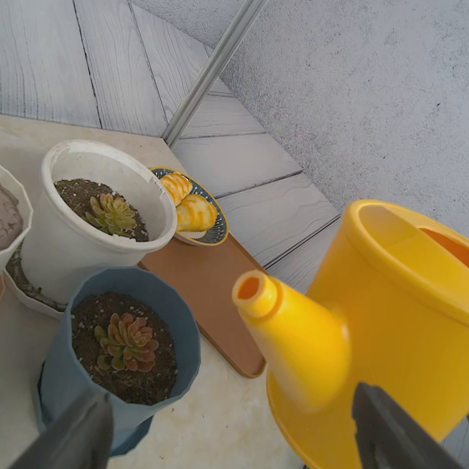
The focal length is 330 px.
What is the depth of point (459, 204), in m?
0.604
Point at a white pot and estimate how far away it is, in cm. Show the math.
Pixel: (68, 250)
Edges: (50, 150), (114, 266)
Apparent size = √((114 − 50)² + (266 − 150)²) = 132 px
Actual size ≈ 14.0 cm
Depth = focal length × actual size / apparent size = 330 × 14.0 / 132 = 35.0 cm
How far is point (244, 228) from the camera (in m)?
0.845
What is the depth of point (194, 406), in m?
0.440
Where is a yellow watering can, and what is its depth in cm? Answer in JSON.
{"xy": [417, 318], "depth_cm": 13.8}
